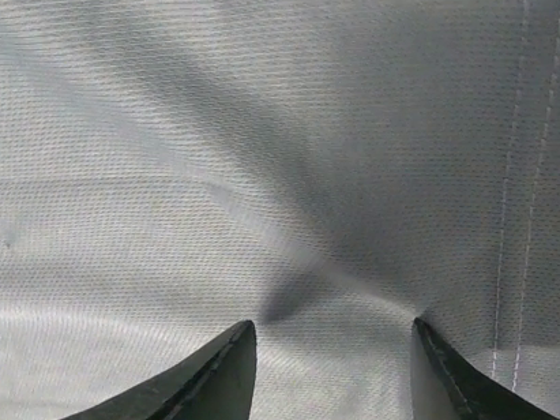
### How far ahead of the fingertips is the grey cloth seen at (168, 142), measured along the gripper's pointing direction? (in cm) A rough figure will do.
approximately 2 centimetres

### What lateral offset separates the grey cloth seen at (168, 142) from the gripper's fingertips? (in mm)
left: 38 millimetres

